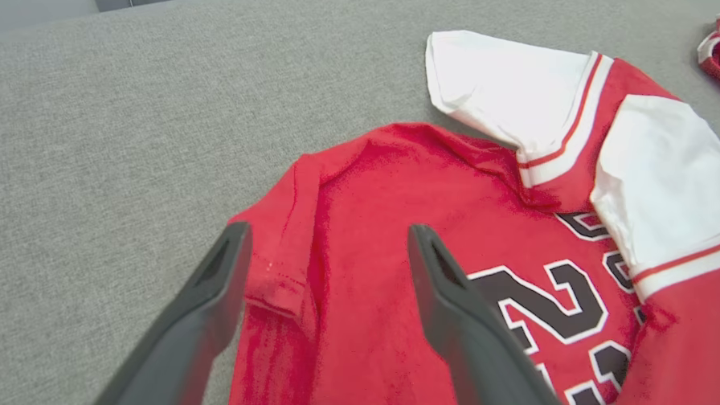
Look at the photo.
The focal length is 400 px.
- How much distance separates the camera from pixel (518, 277)?
- The camera is 21 cm from pixel (518, 277).
- How much distance separates the camera from the jersey near (382, 292)?
- The camera is 19 cm from the jersey near (382, 292).
- How much distance separates the camera from pixel (160, 282)?
- The camera is 17 cm from pixel (160, 282).
- How much distance separates the camera from pixel (552, 272)?
- The camera is 22 cm from pixel (552, 272).
- How much distance separates the camera from pixel (206, 96)?
- The camera is 24 cm from pixel (206, 96).
- How much distance separates the camera from pixel (452, 341)?
- The camera is 8 cm from pixel (452, 341).
- what depth is pixel (390, 235) at
- Close to 21 cm.
- Depth of pixel (710, 42) from the viewer?
- Estimated at 39 cm.
